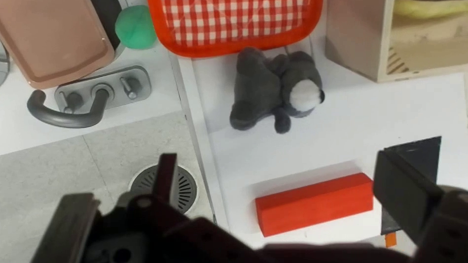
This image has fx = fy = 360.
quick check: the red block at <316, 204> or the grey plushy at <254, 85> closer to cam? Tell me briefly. The grey plushy, I think.
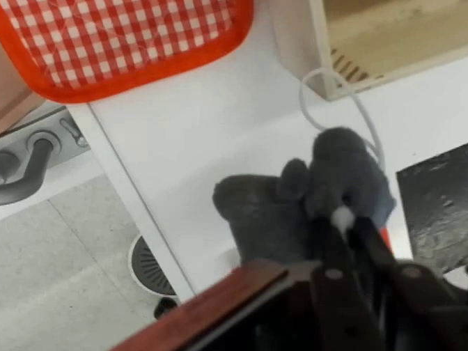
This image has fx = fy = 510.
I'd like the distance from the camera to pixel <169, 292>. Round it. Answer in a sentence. The camera is 50 inches from pixel <169, 292>.
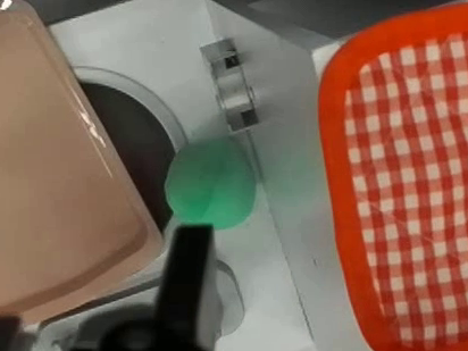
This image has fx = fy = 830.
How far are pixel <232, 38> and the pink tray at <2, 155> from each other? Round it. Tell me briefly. Just about 9 inches.
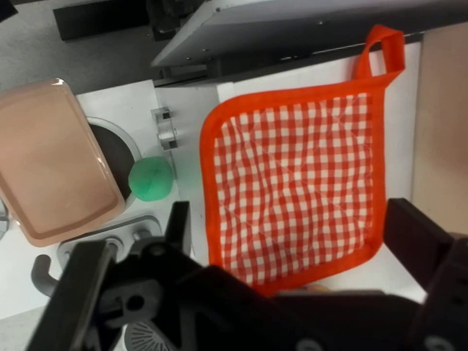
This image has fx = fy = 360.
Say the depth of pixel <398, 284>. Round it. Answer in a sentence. The camera is 9 inches from pixel <398, 284>.
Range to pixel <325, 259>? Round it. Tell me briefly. 8 inches or so.
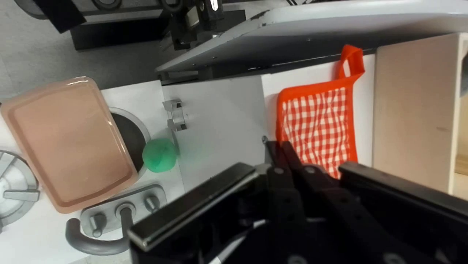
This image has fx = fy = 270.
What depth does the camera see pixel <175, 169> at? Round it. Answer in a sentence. The camera is 22 inches from pixel <175, 169>.
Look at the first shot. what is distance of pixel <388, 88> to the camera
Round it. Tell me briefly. Looks like 11 inches.
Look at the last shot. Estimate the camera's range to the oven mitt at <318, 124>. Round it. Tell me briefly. 8 inches or so.
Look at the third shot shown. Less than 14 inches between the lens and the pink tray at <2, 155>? no
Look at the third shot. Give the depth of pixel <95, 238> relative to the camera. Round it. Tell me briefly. Close to 25 inches.
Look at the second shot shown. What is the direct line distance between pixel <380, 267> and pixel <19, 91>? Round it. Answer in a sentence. I get 22 inches.
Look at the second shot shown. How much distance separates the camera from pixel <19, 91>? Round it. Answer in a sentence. Pixel <19, 91> sits about 23 inches away.
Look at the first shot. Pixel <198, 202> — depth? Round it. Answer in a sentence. I'd estimate 49 inches.
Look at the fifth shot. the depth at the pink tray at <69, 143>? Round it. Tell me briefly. 19 inches from the camera.
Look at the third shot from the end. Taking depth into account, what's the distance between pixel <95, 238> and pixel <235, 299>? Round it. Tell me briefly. Around 4 inches.
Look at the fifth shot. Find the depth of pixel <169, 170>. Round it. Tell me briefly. Maybe 22 inches.
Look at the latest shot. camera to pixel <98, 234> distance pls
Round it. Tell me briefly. Estimated at 18 inches.
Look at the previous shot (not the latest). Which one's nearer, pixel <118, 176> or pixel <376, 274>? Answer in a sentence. I'd say pixel <376, 274>.
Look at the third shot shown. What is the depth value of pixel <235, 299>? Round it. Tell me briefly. Maybe 25 inches.
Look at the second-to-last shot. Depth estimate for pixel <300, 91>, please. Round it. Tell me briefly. About 7 inches.
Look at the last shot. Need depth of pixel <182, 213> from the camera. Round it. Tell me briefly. 4 inches, roughly.
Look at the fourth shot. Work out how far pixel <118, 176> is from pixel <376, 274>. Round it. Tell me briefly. Approximately 16 inches.
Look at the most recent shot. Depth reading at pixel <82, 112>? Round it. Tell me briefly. Close to 19 inches.
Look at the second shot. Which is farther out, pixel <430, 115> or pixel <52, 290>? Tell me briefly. Pixel <52, 290>, I'd say.
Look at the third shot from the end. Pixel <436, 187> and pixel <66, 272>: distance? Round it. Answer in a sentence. I get 17 inches.
